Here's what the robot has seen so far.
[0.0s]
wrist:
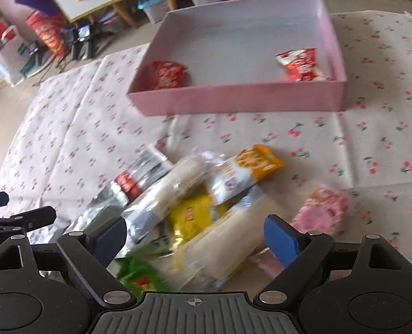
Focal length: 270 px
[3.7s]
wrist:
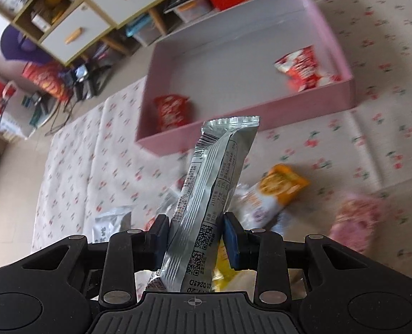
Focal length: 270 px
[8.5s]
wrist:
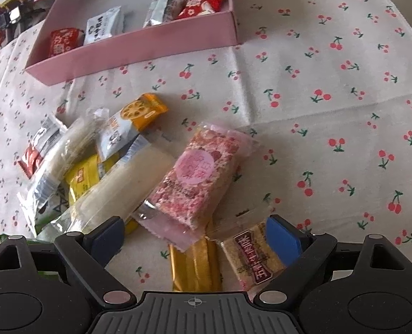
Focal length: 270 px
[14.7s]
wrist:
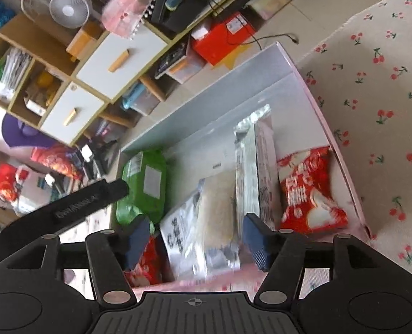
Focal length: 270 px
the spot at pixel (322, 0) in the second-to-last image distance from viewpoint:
22.9 cm.
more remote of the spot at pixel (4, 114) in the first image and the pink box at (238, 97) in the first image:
The spot at pixel (4, 114) in the first image.
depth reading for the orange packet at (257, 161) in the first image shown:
24.2 cm.
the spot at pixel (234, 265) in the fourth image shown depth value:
17.9 cm.
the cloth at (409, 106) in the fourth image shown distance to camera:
16.1 cm.
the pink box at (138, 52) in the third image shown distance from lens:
24.9 cm.
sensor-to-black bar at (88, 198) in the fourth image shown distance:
17.2 cm.
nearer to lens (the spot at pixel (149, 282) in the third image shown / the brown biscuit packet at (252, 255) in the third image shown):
The brown biscuit packet at (252, 255) in the third image shown.
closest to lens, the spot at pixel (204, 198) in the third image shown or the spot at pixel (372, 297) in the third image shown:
The spot at pixel (372, 297) in the third image shown.
